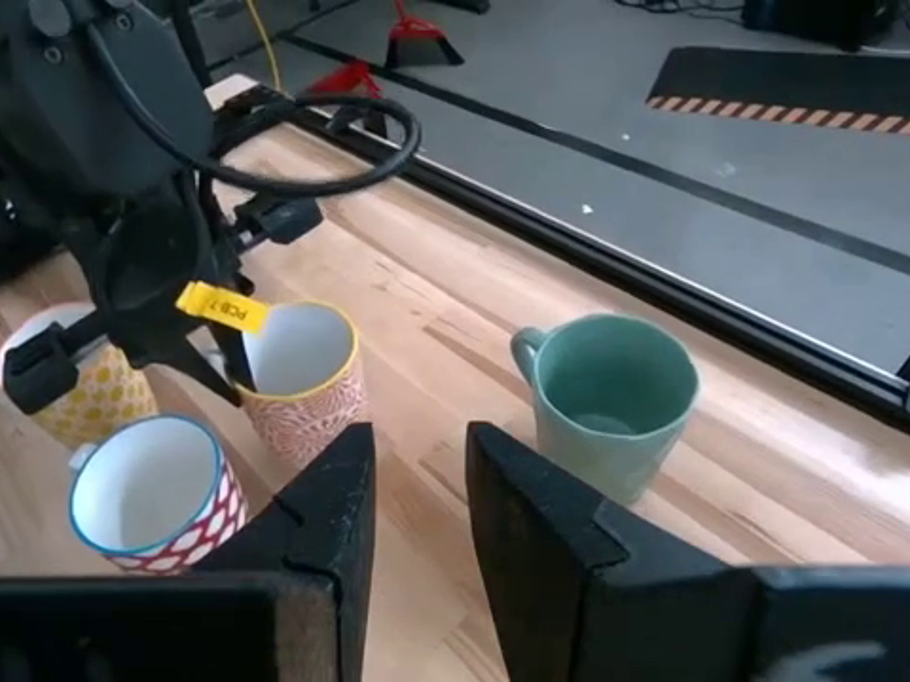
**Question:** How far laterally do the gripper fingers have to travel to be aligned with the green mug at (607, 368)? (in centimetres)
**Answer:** Right by 14.0 centimetres

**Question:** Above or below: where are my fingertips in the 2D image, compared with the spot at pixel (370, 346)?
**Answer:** Below

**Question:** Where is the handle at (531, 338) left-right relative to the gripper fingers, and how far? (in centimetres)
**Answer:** Right by 9.2 centimetres

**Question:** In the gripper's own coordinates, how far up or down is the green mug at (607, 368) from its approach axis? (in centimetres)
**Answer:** Down by 9.8 centimetres

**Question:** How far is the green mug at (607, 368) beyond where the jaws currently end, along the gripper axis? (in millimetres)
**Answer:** 266 millimetres

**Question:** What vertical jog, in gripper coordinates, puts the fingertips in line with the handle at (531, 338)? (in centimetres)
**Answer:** Down by 7.9 centimetres

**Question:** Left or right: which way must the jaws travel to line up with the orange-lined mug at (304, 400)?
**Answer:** Left

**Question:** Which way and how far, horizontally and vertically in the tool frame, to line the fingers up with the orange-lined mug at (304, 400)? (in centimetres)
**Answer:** Left by 4.8 centimetres, down by 10.0 centimetres

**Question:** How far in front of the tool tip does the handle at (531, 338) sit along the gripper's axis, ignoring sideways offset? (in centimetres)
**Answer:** 27.1 centimetres

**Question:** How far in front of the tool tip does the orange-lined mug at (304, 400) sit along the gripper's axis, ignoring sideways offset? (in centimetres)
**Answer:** 22.4 centimetres

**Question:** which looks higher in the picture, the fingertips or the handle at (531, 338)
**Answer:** The handle at (531, 338)

